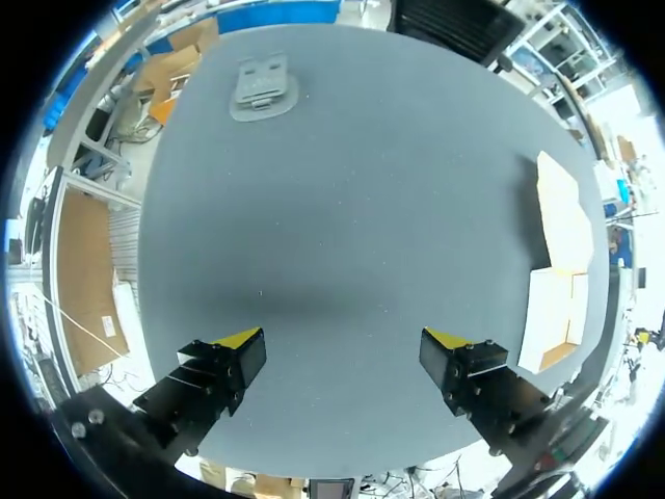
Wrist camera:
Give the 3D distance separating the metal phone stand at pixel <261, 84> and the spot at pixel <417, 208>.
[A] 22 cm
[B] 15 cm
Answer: [A]
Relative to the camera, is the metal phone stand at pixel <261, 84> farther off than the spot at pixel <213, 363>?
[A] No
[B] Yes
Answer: [B]
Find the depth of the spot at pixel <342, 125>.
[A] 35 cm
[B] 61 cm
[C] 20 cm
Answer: [C]
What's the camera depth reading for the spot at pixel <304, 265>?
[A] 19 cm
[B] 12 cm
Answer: [A]
